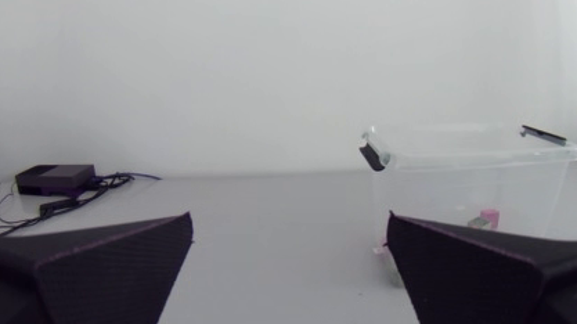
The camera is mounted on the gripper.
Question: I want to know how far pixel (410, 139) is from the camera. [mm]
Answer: 458

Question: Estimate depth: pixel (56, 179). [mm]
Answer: 649

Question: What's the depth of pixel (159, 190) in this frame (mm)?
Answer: 723

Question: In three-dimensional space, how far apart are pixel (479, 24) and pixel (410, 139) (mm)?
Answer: 571

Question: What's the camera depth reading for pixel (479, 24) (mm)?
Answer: 718

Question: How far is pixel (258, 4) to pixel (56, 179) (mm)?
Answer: 686

